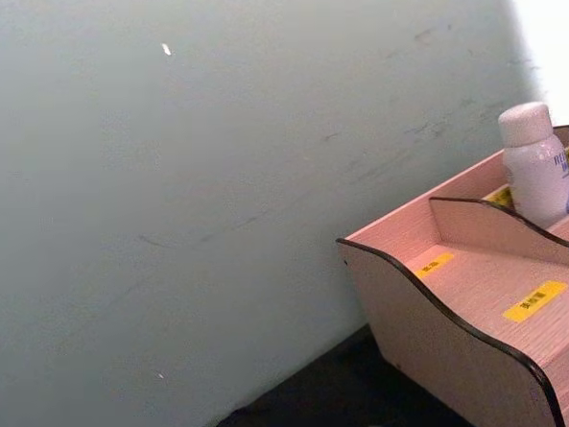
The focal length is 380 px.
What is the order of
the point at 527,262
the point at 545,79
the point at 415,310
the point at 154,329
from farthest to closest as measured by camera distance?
1. the point at 545,79
2. the point at 154,329
3. the point at 527,262
4. the point at 415,310

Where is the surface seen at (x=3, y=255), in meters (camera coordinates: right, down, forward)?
(-0.279, 0.042, 0.372)

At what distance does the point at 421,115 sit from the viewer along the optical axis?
519 millimetres

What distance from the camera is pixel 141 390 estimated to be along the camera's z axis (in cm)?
44.1

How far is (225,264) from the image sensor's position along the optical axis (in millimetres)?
452

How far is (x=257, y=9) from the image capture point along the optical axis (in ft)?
1.385

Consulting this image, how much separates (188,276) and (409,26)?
426 mm

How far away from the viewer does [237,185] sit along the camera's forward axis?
0.443m

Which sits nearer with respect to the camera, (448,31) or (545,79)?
(448,31)

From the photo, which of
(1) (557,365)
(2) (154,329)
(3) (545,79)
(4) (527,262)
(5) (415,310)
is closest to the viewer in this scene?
(1) (557,365)

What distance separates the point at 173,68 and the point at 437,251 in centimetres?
36.8

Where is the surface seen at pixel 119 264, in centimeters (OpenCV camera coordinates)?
(-18.0, 5.5, 41.1)

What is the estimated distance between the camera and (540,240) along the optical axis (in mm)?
366

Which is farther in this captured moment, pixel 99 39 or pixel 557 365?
pixel 99 39

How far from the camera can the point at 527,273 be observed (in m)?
0.372

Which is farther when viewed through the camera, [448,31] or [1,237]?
[448,31]

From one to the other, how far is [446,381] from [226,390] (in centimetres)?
26.5

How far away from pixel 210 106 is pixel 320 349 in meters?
0.345

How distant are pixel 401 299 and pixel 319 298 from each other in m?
0.164

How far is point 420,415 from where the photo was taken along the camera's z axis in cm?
39.8

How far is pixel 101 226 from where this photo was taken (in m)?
0.399

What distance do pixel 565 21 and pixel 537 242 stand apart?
0.405 metres

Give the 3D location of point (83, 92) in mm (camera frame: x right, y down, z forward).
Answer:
(-201, -121, 376)
